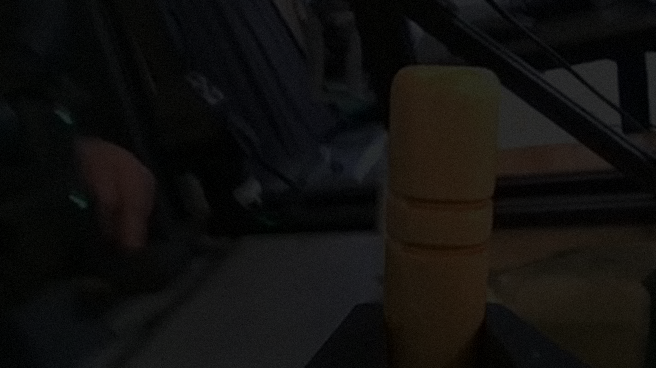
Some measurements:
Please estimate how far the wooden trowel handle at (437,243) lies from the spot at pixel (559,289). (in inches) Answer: 6.4
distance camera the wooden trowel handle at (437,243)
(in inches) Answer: 3.5
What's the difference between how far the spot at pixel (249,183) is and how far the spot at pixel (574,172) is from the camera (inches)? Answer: 5.5
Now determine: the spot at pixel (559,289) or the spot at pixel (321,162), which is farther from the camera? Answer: spot at pixel (321,162)
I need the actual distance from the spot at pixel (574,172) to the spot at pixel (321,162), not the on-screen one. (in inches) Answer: 109.4
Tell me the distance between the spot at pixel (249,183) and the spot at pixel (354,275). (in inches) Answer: 60.7
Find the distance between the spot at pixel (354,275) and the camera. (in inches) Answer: 86.7
